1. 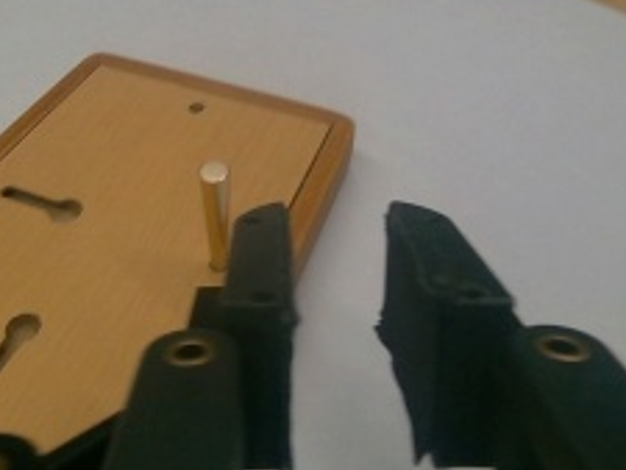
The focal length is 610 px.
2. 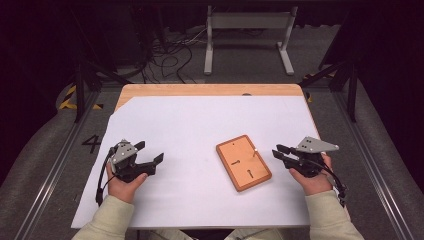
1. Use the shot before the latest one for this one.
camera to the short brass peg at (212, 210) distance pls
164 millimeters
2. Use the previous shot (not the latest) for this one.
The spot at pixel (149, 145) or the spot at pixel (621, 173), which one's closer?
The spot at pixel (149, 145)
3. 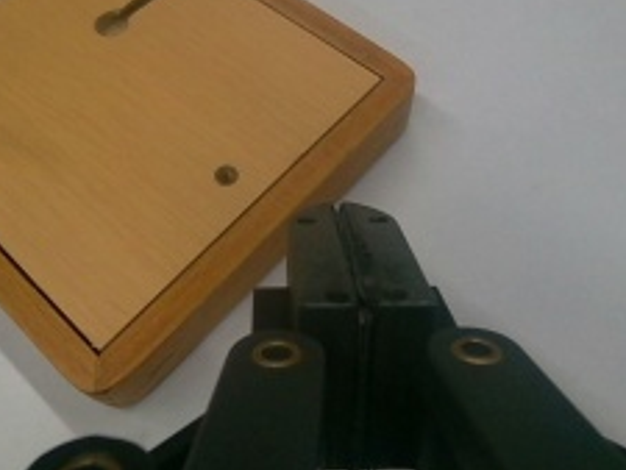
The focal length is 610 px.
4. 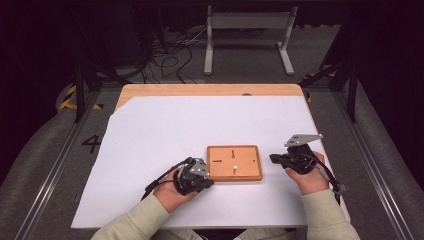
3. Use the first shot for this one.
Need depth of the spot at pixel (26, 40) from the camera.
290 millimeters
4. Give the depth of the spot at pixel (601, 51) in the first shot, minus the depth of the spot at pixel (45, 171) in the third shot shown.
165 millimeters
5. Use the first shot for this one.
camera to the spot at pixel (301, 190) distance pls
211 millimeters
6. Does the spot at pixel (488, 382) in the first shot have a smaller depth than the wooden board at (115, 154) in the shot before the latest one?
Yes
